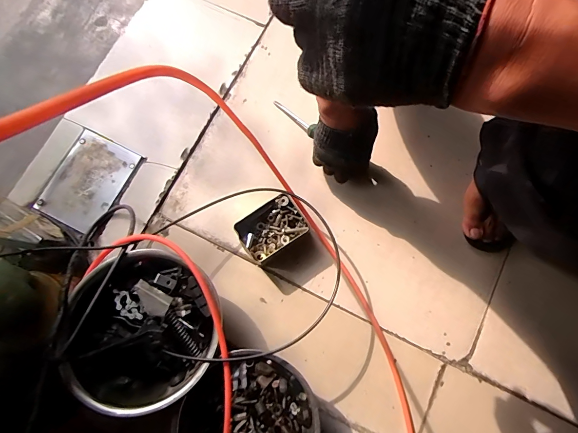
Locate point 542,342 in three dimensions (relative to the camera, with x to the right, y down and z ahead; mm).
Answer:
(432, 215, 571)

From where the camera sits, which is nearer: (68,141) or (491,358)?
(491,358)

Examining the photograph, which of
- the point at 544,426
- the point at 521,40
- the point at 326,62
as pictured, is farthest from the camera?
the point at 544,426

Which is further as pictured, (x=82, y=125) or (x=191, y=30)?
(x=191, y=30)

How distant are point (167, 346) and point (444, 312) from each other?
0.452 meters

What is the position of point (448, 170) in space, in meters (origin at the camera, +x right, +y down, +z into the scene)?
(0.294, -0.086, 0.630)

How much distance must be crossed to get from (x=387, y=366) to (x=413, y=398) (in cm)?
6.3

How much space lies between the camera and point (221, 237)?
2.085 ft

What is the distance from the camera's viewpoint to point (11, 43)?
0.755 metres

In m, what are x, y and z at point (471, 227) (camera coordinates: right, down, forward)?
(0.315, 0.019, 0.586)

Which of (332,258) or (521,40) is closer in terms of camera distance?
(521,40)

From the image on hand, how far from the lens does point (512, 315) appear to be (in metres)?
0.575

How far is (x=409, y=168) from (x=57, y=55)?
755 mm

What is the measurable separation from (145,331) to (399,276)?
423 millimetres

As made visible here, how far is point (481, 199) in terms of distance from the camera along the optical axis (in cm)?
57.8

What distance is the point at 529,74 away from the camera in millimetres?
183

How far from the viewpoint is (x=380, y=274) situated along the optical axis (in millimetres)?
604

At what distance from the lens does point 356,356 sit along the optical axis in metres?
0.578

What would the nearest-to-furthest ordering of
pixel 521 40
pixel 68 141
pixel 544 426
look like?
1. pixel 521 40
2. pixel 544 426
3. pixel 68 141

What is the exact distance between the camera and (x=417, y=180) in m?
0.637

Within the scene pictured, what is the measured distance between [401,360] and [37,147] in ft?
2.794

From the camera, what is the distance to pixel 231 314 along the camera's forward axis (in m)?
0.601

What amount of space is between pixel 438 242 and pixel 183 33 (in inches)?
28.25
